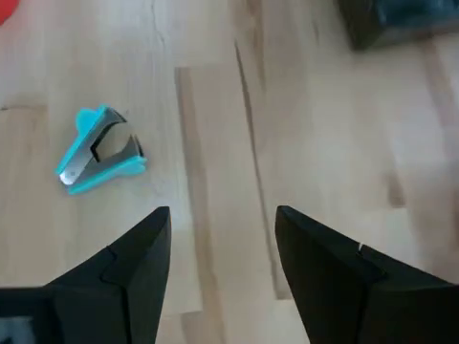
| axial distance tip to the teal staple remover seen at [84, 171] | 8.1 cm |
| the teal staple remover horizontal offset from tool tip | 8.1 cm to the left |
